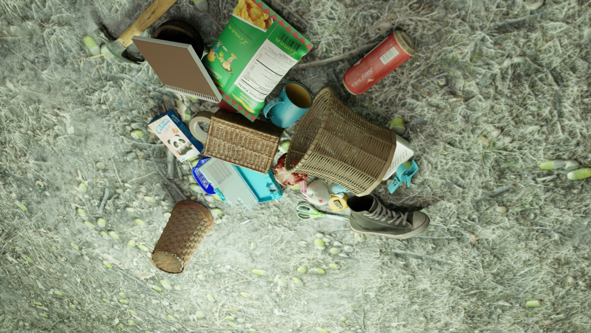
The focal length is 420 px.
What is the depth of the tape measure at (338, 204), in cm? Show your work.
Endpoints: (328, 202), (346, 202)
Physical size ≈ 5.7 cm
Apparent size = 346 - 328 = 18 px
Depth = focal length × physical size / apparent size = 420 × 5.7 / 18 = 133.0 cm
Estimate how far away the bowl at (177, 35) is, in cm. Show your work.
Endpoints: (155, 29), (203, 50)
Physical size ≈ 12.8 cm
Apparent size = √((203 - 155)² + (50 - 29)²) = 52 px
Depth = focal length × physical size / apparent size = 420 × 12.8 / 52 = 103.4 cm
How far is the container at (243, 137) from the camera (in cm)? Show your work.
Endpoints: (208, 128), (277, 149)
Physical size ≈ 19.3 cm
Apparent size = √((277 - 208)² + (149 - 128)²) = 72 px
Depth = focal length × physical size / apparent size = 420 × 19.3 / 72 = 112.6 cm
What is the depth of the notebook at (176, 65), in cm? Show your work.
Endpoints: (132, 37), (220, 100)
Physical size ≈ 26.8 cm
Apparent size = √((220 - 132)² + (100 - 37)²) = 108 px
Depth = focal length × physical size / apparent size = 420 × 26.8 / 108 = 104.2 cm
